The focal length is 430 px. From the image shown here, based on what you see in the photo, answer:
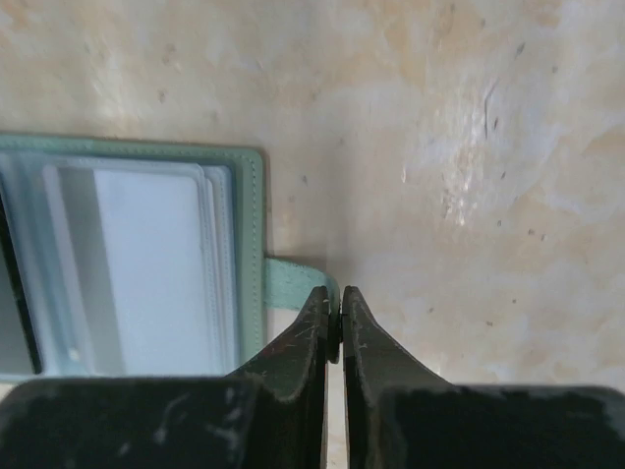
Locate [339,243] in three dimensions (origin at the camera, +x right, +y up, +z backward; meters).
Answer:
(0.011, -0.003, -0.160)

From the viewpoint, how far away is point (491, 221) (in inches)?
5.95

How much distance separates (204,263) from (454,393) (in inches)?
5.47

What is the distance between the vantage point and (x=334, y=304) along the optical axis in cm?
12.8

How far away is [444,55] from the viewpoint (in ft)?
0.44

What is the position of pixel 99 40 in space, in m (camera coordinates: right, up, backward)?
(-0.068, 0.063, -0.143)

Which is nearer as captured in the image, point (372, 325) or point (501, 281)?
point (372, 325)

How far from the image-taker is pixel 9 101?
15.3cm

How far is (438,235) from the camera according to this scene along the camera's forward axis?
155 millimetres

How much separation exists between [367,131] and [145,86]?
0.07m

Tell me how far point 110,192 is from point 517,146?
0.470ft

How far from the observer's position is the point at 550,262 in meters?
0.15

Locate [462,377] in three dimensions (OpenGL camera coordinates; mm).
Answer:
(64, -61, -177)

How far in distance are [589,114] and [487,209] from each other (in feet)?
0.15

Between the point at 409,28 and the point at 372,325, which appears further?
the point at 409,28

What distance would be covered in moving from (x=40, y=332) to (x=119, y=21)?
12.4 centimetres

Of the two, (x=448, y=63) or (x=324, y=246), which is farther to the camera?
(x=324, y=246)

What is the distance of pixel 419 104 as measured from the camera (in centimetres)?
14.0

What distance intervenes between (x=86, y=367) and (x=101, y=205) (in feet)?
0.24

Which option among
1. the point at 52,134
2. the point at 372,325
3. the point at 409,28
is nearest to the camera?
the point at 372,325

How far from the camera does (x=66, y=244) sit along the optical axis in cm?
16.4

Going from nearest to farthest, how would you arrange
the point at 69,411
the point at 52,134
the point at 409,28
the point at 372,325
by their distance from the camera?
the point at 69,411 → the point at 372,325 → the point at 409,28 → the point at 52,134

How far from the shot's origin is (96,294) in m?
0.17
